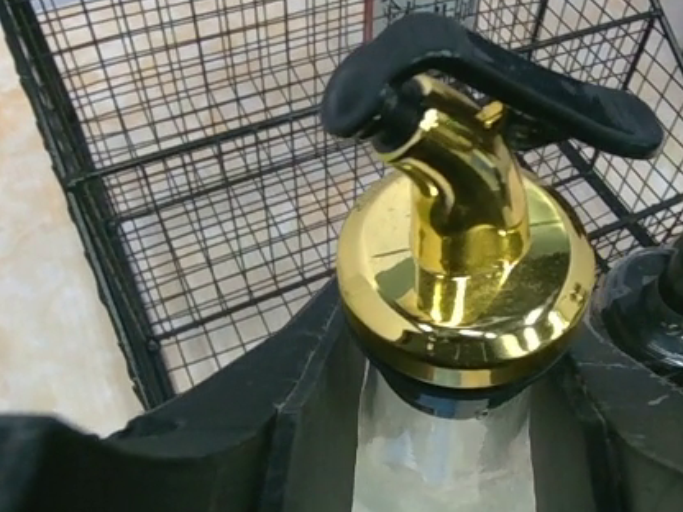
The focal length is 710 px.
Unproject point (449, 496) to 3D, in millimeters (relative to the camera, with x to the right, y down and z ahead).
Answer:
(20, 44, 133)

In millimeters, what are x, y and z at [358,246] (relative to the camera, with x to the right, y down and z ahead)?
(3, -1, 105)

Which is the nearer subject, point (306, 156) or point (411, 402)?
point (411, 402)

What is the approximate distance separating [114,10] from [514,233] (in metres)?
0.505

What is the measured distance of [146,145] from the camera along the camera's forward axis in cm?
45.5

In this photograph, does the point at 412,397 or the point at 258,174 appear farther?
the point at 258,174

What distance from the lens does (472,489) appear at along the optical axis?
5.18 inches

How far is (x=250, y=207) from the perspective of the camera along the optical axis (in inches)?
16.96

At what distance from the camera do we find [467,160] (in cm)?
7.9

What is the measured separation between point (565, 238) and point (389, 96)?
4.1 centimetres

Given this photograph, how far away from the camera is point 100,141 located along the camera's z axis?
45.8 centimetres

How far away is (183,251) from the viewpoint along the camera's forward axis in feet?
1.356

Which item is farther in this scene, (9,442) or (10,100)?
(10,100)

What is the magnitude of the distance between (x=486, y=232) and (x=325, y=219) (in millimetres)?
337

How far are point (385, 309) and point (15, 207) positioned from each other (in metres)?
0.386

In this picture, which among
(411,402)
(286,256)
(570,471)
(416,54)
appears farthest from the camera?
(286,256)

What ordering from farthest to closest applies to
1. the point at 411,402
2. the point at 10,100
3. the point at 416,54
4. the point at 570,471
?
the point at 10,100 > the point at 411,402 > the point at 570,471 > the point at 416,54

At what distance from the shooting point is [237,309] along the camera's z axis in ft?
1.249

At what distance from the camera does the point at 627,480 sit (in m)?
0.065

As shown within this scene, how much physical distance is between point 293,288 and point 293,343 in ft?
0.929

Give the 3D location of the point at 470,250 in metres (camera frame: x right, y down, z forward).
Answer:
(0.017, -0.001, 0.092)

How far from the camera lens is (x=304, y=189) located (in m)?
0.438

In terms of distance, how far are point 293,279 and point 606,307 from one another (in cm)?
18.5
